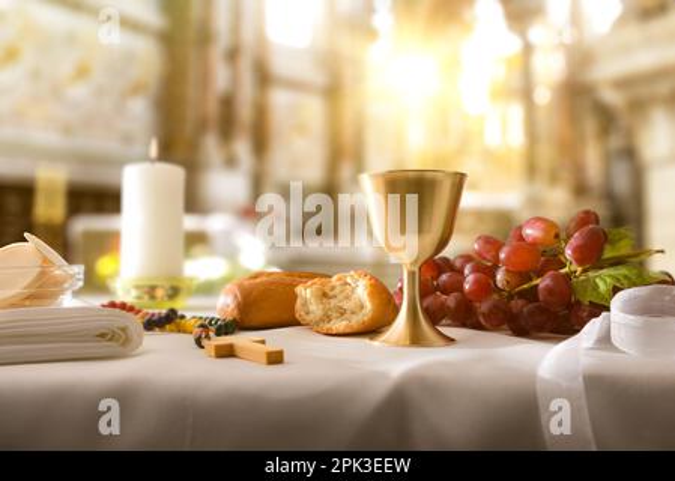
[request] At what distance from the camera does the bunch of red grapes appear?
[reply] 879 mm
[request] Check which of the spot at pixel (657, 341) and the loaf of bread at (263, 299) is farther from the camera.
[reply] The loaf of bread at (263, 299)
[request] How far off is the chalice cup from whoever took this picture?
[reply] 816 mm
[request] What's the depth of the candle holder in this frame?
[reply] 1065 mm
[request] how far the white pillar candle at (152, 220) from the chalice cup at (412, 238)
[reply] 380 mm
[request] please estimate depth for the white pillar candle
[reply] 1084 mm
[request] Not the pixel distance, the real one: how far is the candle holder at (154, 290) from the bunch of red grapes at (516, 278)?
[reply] 407 mm
